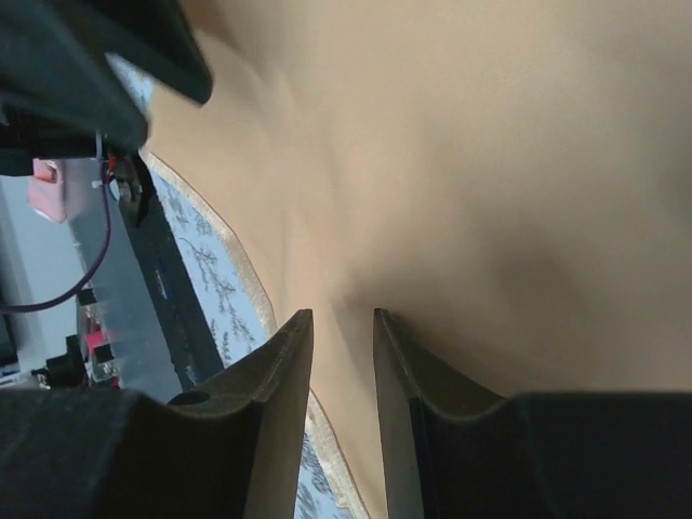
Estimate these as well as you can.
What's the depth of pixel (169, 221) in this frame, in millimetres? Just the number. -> 322
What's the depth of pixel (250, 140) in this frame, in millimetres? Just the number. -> 199
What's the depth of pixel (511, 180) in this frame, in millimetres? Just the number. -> 103
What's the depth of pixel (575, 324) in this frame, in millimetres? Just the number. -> 99
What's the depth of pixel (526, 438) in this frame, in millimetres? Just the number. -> 32
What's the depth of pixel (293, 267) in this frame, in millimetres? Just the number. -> 190
